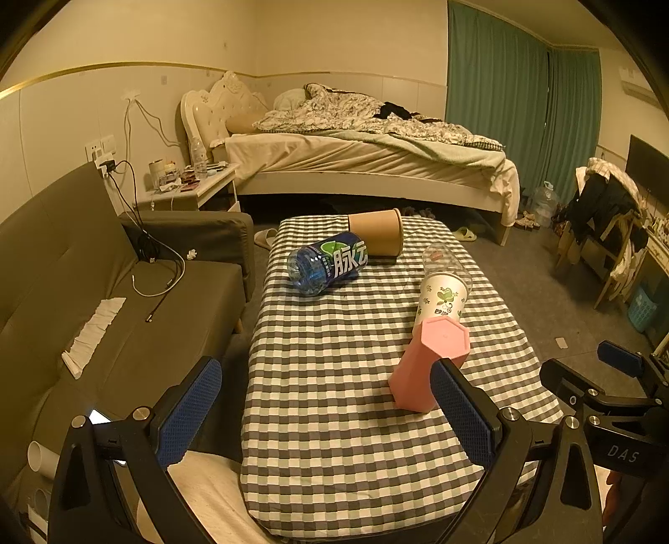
From this vantage point, how far off is the white floral paper cup? In inches, please. Just the number. (Use 'unknown' if it's out of view.) -> 12
Point to the brown paper cup, then give the depth in inches. (Use 'unknown' if it's out of view.) -> <376, 237>, 16 inches
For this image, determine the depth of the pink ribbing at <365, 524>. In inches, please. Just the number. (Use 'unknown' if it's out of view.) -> unknown
Can you measure pixel <317, 390> to the bed at <356, 150>? In inches, please. Just the number. (Use 'unknown' if it's out of view.) -> 53
Locate the checked table with one point. (Use 'unknown' if it's out of view.) -> <335, 418>
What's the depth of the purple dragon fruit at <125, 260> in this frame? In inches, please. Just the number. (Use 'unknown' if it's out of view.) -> unknown
How far from the camera would you say pixel <136, 329> is? In inches, please. Just the number. -> 22
